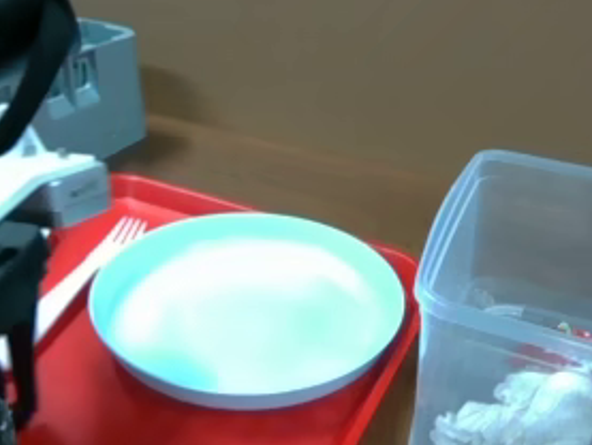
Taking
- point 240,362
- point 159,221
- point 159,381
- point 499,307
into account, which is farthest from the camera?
point 159,221

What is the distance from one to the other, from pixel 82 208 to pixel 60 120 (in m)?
0.277

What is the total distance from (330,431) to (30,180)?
7.15 inches

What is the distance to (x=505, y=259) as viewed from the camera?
0.433m

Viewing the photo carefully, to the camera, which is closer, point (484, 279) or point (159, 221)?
point (484, 279)

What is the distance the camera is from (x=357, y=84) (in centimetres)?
61.6

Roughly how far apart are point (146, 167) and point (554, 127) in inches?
13.72

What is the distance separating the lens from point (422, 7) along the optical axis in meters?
0.560

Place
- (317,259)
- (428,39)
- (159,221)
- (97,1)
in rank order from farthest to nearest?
(97,1), (428,39), (159,221), (317,259)

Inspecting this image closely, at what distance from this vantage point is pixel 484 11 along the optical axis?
0.541 m

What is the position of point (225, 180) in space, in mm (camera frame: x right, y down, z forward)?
(-58, -36, 596)

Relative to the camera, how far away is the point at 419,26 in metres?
0.569

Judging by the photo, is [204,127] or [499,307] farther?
[204,127]

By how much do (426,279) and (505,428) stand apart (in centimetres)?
7.5

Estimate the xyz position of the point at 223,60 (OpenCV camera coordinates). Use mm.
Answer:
(-69, -156, 666)

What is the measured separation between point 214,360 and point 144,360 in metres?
0.037

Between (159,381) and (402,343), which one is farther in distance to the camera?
(402,343)

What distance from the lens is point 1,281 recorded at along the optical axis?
25.8 centimetres

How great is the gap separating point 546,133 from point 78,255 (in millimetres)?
377

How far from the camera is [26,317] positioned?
272mm

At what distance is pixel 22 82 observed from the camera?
0.230 m

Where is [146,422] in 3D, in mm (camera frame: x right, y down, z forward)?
(-71, 96, 348)

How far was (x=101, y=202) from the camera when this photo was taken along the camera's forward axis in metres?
0.324
